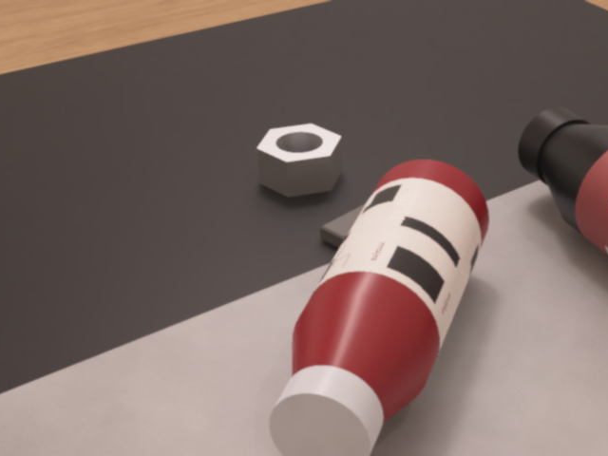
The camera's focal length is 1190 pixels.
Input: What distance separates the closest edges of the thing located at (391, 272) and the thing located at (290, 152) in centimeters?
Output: 5.6 centimeters
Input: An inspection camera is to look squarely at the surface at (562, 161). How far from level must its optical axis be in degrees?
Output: 28 deg
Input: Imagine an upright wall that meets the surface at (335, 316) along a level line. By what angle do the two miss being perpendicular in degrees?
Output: 24 deg
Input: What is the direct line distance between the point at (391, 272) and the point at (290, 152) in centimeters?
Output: 16.4 centimeters
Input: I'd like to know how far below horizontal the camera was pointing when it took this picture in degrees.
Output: 31 deg
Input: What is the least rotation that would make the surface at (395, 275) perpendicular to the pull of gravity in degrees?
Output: 19 deg
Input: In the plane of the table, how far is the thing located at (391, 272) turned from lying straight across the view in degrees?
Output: 71 deg
